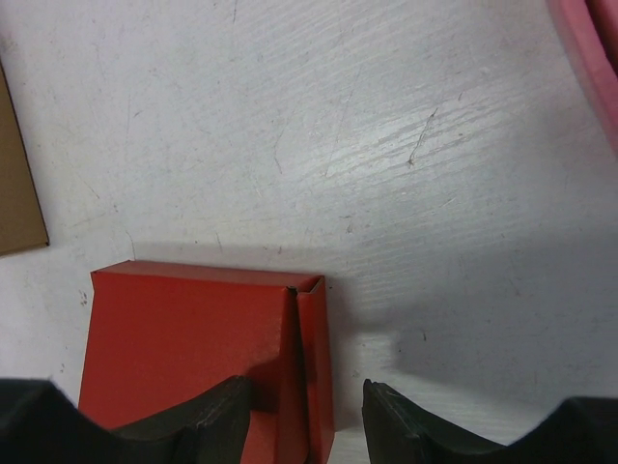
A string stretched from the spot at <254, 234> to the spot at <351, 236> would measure 47mm.
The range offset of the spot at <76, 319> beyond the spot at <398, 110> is 127mm.
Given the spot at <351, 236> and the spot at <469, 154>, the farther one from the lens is the spot at <351, 236>.
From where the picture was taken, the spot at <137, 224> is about 208mm away.
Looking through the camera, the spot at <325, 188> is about 151mm away.
